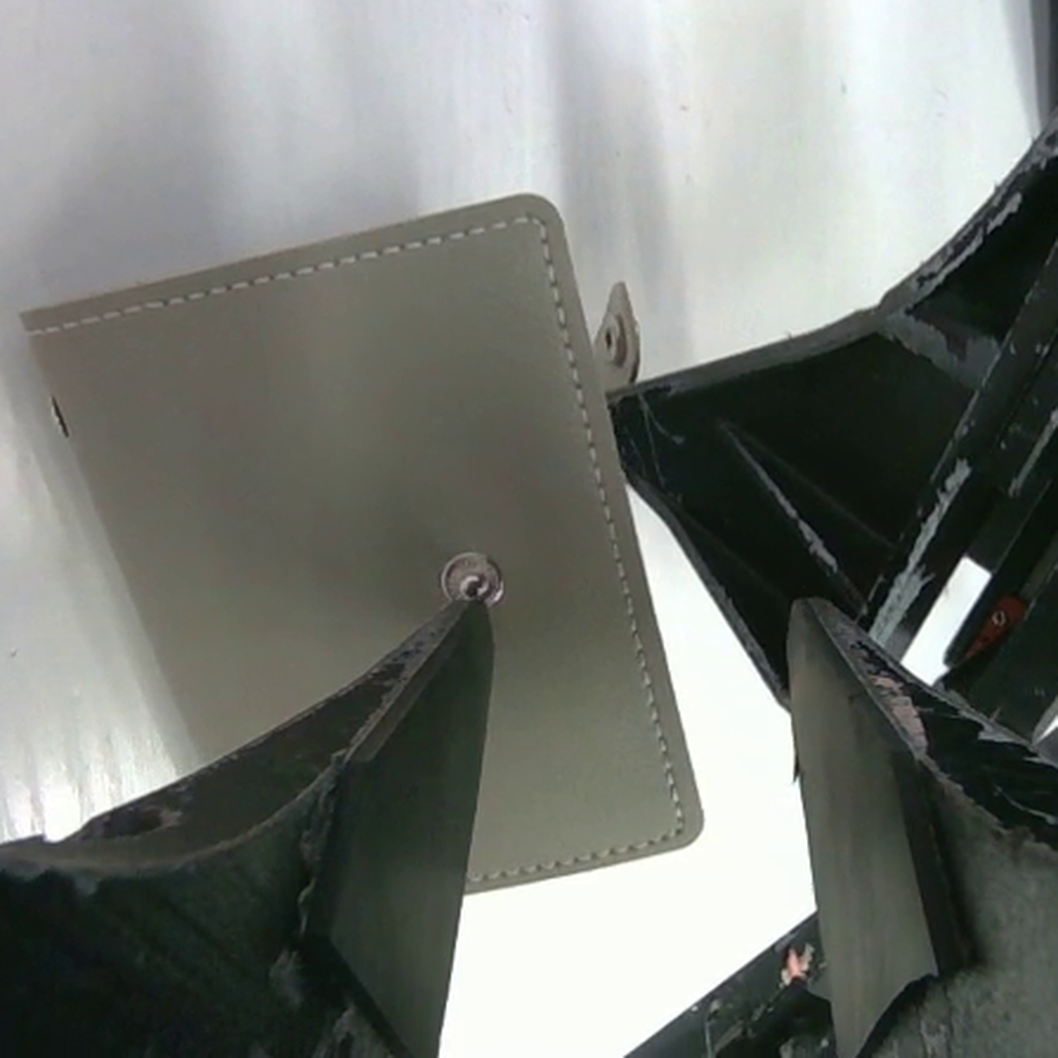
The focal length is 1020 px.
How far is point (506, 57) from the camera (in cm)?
21.6
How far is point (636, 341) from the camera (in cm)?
24.3
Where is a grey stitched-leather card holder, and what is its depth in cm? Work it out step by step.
Pixel: (331, 409)
Edge pixels: (146, 630), (629, 514)
Size in the image = sqrt((629 - 146)^2 + (630 - 514)^2) = 497 px
True size ≈ 7.7 cm
Distance from the camera = focal length * true size / size in the image = 1020 * 7.7 / 497 = 15.8 cm
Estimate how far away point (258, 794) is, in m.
0.079
